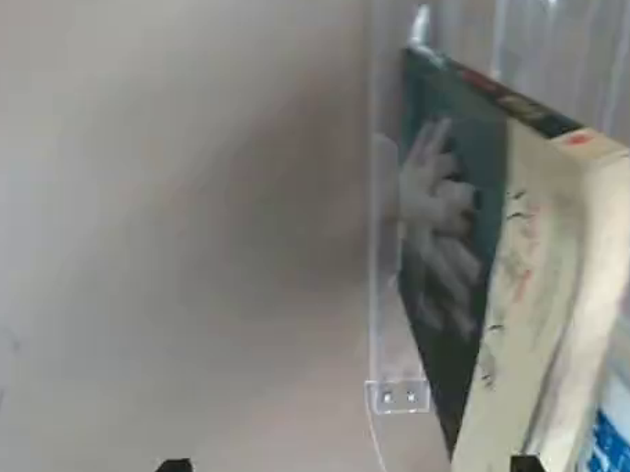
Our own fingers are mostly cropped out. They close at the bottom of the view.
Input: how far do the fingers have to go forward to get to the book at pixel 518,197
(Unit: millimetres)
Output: 19 millimetres forward.
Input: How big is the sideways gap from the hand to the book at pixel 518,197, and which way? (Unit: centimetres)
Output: 4.9 centimetres right to line up with the book at pixel 518,197.
